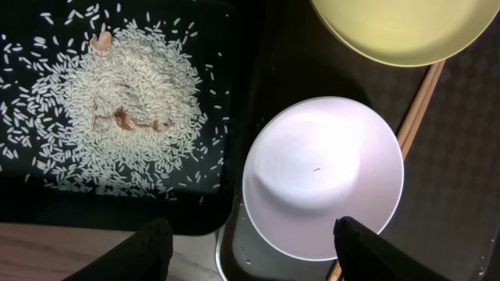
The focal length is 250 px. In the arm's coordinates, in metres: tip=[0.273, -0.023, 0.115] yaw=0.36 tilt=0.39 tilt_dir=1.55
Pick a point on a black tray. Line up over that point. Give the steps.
Black tray: at (33, 204)
Going straight down, the gripper lands at: (230, 169)
Offset right in the image ~ -0.145 m
Offset up in the image ~ -0.022 m
Image right, in the arm's axes = (cos(yaw), sin(yaw)) = (cos(0.36), sin(0.36)) = (0.936, 0.352)
Image up, in the arm's axes = (-sin(yaw), cos(yaw)) = (-0.352, 0.936)
Move = offset right * image right + offset up * image up = -0.145 * (0.936, 0.352) + (-0.022) * (-0.352, 0.936) = (-0.128, -0.072) m
Target = tip + move = (0.273, -0.023) + (-0.128, -0.072) = (0.145, -0.095) m
Distance to move = sqrt((-0.128)**2 + (-0.072)**2) = 0.147 m
Already lined up (within 0.02 m)? 0.147 >= 0.02, so no
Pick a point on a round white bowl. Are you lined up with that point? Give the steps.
Round white bowl: at (323, 172)
Going straight down, the gripper lands at: (230, 169)
Offset right in the image ~ 0.083 m
Offset up in the image ~ -0.006 m
Image right, in the arm's axes = (cos(yaw), sin(yaw)) = (cos(0.36), sin(0.36)) = (0.936, 0.352)
Image up, in the arm's axes = (-sin(yaw), cos(yaw)) = (-0.352, 0.936)
Move = offset right * image right + offset up * image up = 0.083 * (0.936, 0.352) + (-0.006) * (-0.352, 0.936) = (0.080, 0.024) m
Target = tip + move = (0.273, -0.023) + (0.080, 0.024) = (0.353, 0.001) m
Distance to move = sqrt(0.080**2 + 0.024**2) = 0.084 m
Lined up (within 0.02 m)? 0.084 >= 0.02, so no
